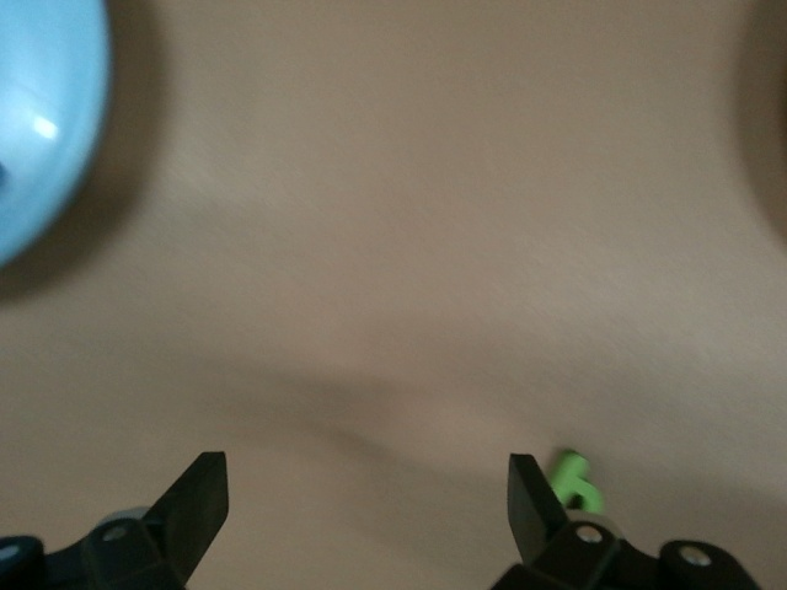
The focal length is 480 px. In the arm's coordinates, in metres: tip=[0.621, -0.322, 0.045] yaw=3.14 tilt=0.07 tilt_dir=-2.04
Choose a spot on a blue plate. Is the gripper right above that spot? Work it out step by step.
Blue plate: at (55, 52)
Where the gripper would land: (371, 436)
Gap right in the picture ~ -0.124 m
Gap up in the picture ~ 0.165 m
Picture right, in the arm's axes = (cos(yaw), sin(yaw)) = (cos(3.14), sin(3.14)) = (-1.000, 0.002)
Picture up, in the arm's axes = (-sin(yaw), cos(yaw)) = (-0.002, -1.000)
Move = gap right * picture right + gap up * picture up = -0.124 * (-1.000, 0.002) + 0.165 * (-0.002, -1.000) = (0.124, -0.165) m
Goal = tip + move = (0.621, -0.322) + (0.124, -0.165) = (0.745, -0.487) m
Distance to move = sqrt(0.124**2 + (-0.165)**2) = 0.206 m
Lined up (within 0.02 m)? 0.206 >= 0.02, so no
